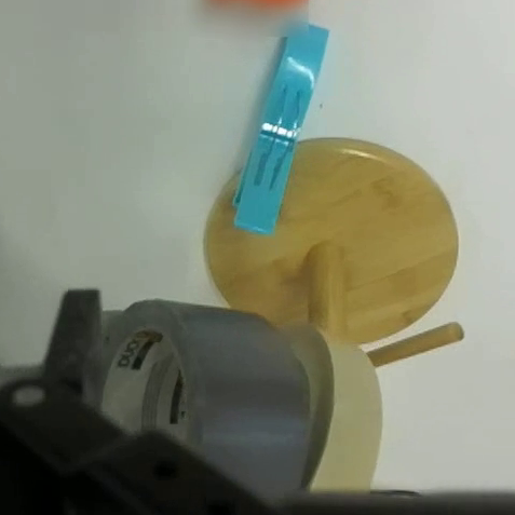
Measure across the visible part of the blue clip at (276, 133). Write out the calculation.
Real size: about 12.3 cm
Endpoints: (249, 230), (308, 24)
Size in the image = sqrt((308 - 249)^2 + (230 - 24)^2) = 214 px
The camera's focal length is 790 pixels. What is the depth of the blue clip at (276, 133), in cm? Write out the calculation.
Distance = focal length * real size / size in the image = 790 * 12.3 / 214 = 45.4 cm
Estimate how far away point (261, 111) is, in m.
0.459
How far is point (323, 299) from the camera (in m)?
0.510
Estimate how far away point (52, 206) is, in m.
0.561
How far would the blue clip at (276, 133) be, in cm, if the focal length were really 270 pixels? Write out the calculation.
Distance = focal length * real size / size in the image = 270 * 12.3 / 214 = 15.5 cm
